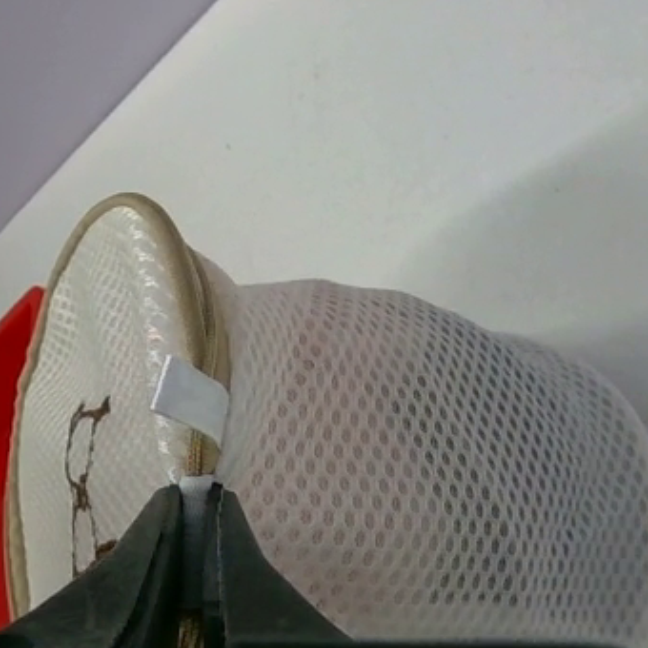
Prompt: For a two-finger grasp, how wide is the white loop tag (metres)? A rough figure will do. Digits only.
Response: 0.01

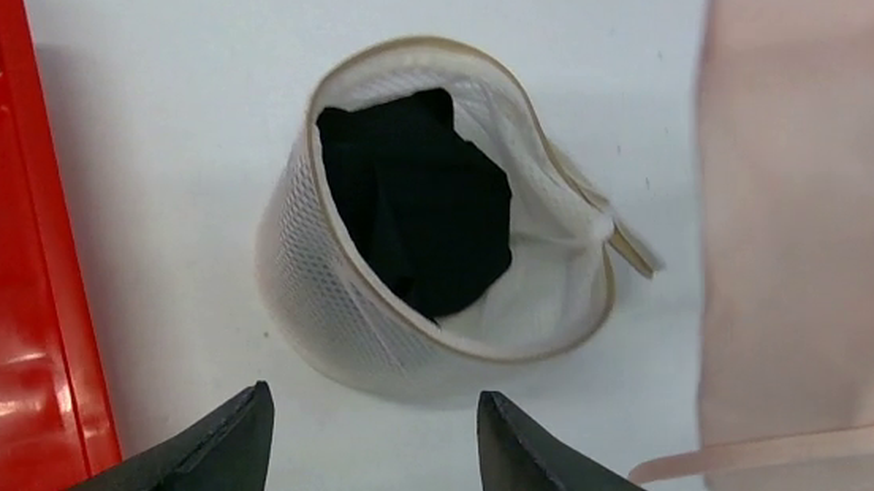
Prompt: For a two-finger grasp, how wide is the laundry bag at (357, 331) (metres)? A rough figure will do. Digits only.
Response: 0.18

